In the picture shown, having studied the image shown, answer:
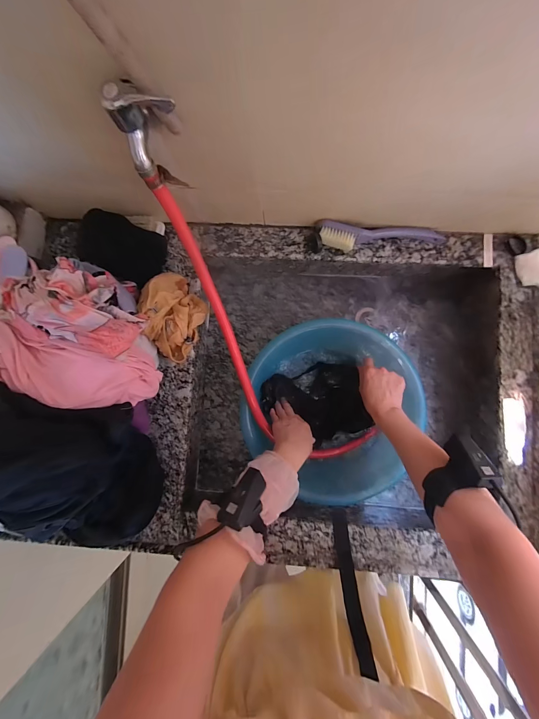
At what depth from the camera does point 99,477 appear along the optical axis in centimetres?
36.5

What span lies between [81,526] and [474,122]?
0.83 m

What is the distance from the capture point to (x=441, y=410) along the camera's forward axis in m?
0.66

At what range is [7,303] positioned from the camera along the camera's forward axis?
36.5 centimetres

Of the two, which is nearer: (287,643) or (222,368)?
(287,643)

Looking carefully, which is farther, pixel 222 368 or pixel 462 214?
pixel 222 368

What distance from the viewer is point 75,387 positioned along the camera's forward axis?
0.36m

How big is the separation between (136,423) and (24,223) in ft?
1.33

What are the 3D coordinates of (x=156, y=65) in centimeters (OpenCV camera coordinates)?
(-14.0, -36.4, 35.4)

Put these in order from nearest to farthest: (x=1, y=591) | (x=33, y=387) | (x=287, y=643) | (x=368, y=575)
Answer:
(x=33, y=387) < (x=287, y=643) < (x=368, y=575) < (x=1, y=591)

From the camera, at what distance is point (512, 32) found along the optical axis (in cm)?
35.6

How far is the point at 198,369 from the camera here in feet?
2.09

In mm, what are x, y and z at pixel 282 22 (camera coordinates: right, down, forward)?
(18, -463, 392)

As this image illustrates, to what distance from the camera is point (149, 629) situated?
0.857 ft

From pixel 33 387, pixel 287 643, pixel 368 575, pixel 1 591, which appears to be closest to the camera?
pixel 33 387

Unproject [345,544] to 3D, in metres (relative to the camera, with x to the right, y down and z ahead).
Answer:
(0.128, 0.311, 0.481)

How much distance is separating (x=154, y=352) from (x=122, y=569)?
4.003 ft

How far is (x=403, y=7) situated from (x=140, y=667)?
0.79 m

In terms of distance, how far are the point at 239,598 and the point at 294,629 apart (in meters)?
0.17

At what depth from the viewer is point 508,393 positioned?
19.46 inches

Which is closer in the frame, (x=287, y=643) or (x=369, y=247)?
(x=287, y=643)

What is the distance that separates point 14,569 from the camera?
64.6 cm

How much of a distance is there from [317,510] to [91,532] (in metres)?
0.41
